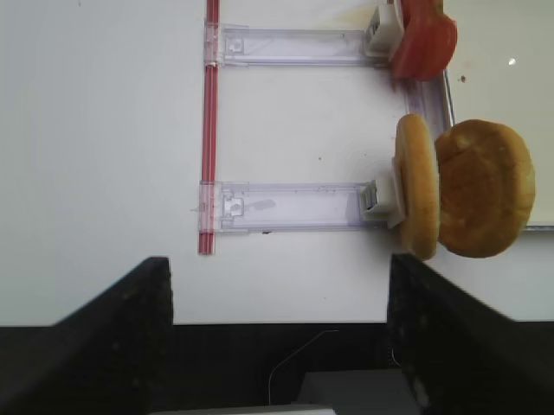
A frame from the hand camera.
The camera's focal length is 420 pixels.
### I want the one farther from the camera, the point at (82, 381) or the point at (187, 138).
the point at (187, 138)

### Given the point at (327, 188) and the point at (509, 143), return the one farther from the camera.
the point at (327, 188)

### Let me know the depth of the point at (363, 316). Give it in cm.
30.2 cm

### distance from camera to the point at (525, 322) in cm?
30.6 cm

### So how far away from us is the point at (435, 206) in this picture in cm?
22.7 cm

